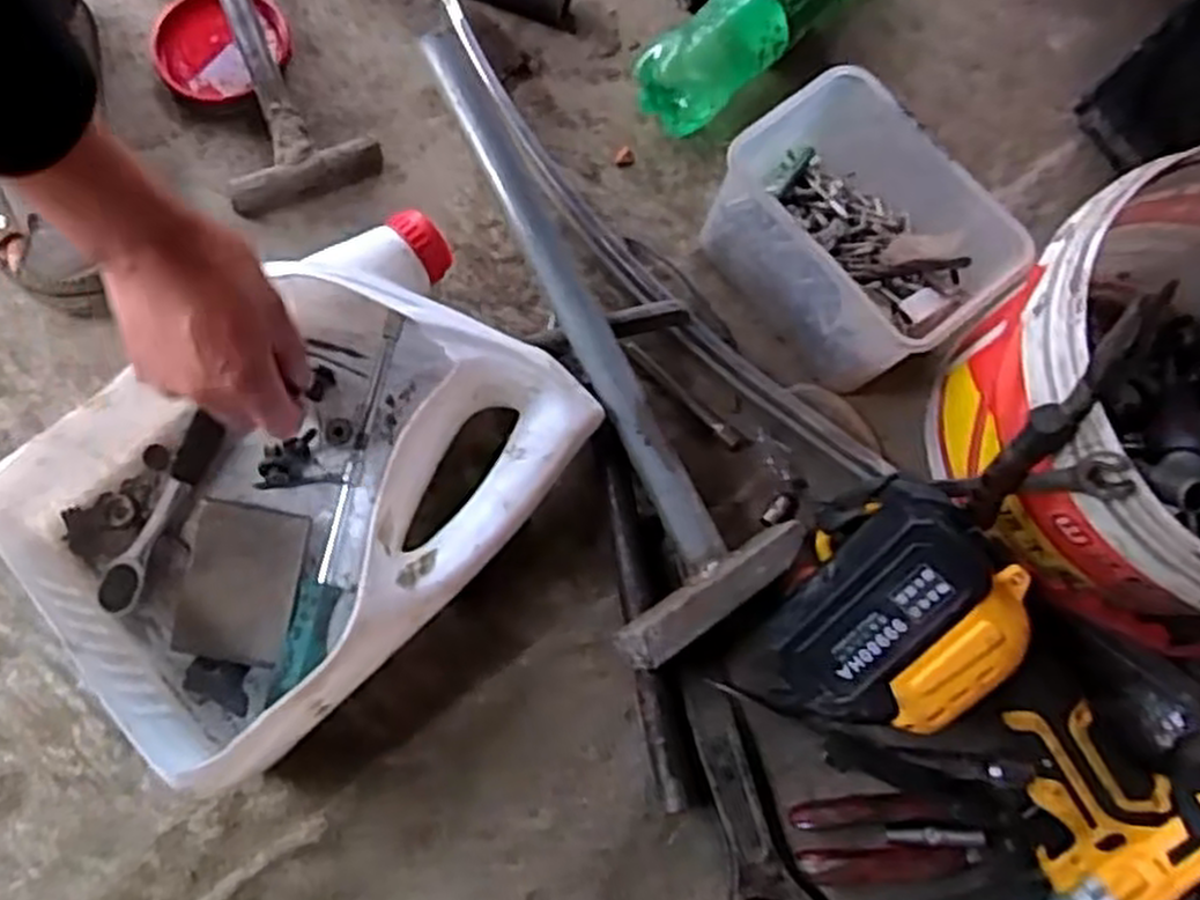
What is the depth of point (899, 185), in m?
0.500
